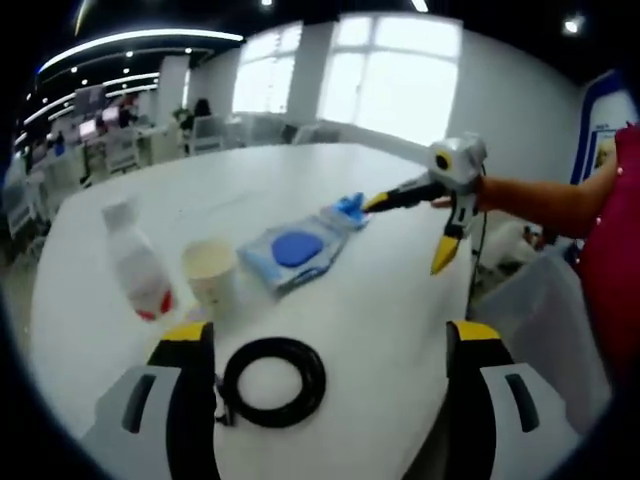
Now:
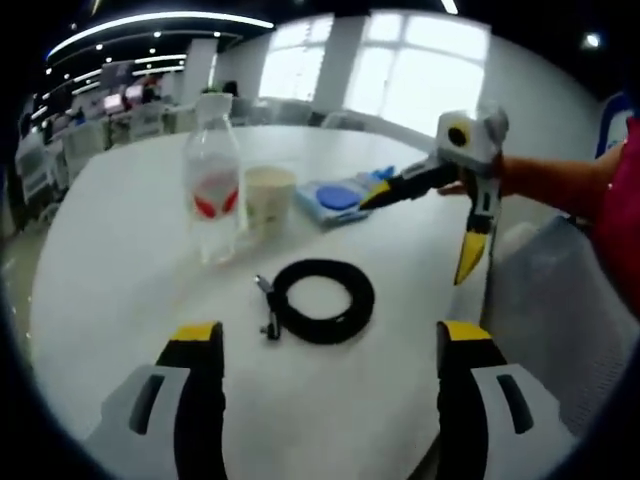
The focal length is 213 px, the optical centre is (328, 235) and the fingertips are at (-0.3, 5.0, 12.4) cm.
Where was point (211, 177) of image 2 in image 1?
[138, 289]
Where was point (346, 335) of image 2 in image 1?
[299, 418]
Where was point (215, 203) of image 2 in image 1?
[151, 309]
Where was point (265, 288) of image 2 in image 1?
[216, 381]
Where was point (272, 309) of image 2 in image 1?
[224, 399]
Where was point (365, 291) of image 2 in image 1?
[315, 371]
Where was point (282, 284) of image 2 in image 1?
[232, 374]
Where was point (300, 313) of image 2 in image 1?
[249, 406]
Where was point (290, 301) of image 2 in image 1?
[241, 392]
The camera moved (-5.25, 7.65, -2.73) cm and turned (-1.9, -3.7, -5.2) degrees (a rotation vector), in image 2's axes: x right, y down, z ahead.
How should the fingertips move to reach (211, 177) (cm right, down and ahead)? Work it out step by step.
Match in image 1: (138, 289)
Lens distortion: too large to triangulate
Depth by eye ≈ 15.7 cm
Right of the camera ≈ -10.0 cm
Down from the camera ≈ -4.9 cm
From the fingertips = (right, down, depth) − fingertips = (-10.0, -4.9, 15.7) − (-0.3, 5.0, 12.4) = (-9.7, -9.9, 3.3) cm
Is that point where the fingertips would close? no
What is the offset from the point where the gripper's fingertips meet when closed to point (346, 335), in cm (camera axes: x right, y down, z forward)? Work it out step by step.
Match in image 1: (299, 418)
Lens distortion: too large to triangulate
Depth by eye ≈ 17.5 cm
Right of the camera ≈ 1.6 cm
Down from the camera ≈ 8.9 cm
From the fingertips = (right, down, depth) − fingertips = (1.6, 8.9, 17.5) − (-0.3, 5.0, 12.4) = (1.9, 3.9, 5.1) cm
Is that point where the fingertips would close? no
